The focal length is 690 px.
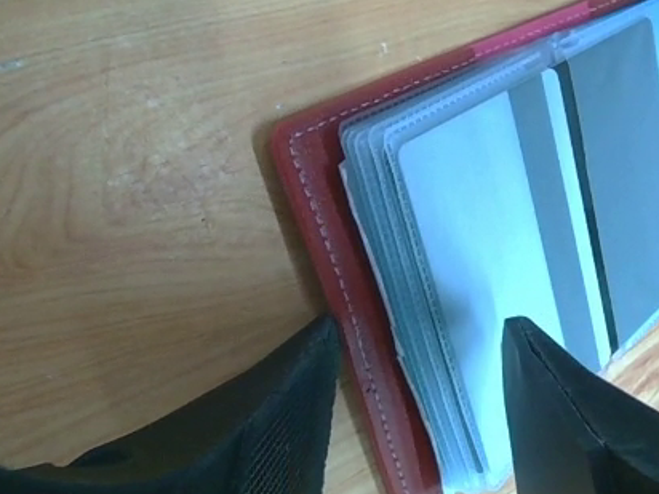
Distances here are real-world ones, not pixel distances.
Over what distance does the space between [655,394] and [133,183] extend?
7.48 inches

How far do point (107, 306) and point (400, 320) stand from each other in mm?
59

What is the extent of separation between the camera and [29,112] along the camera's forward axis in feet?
0.386

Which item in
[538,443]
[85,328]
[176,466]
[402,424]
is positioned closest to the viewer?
[176,466]

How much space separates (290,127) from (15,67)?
0.049 metres

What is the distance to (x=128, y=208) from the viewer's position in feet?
0.420

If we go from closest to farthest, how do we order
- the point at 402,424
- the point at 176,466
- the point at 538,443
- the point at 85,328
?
the point at 176,466 < the point at 538,443 < the point at 85,328 < the point at 402,424

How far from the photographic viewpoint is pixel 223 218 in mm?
138

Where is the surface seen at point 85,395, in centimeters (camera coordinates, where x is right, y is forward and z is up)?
(-4.3, 13.0, -2.7)

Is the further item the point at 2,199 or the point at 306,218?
the point at 306,218

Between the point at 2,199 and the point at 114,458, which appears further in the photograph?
the point at 2,199

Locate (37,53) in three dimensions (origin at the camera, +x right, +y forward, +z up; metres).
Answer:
(-0.046, 0.117, 0.031)

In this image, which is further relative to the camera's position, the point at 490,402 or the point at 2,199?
the point at 490,402

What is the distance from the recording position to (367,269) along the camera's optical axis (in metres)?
0.149

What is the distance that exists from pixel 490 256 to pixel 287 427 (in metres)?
0.073

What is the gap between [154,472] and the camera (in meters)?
0.069

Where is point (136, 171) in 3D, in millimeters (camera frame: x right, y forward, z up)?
(-34, 128, 13)

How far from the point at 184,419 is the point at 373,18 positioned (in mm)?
94

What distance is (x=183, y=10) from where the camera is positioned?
127 mm

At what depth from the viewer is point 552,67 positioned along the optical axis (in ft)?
0.532

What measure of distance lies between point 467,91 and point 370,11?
0.027 meters

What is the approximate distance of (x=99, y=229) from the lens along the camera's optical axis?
12.6 cm

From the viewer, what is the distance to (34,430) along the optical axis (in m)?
0.126
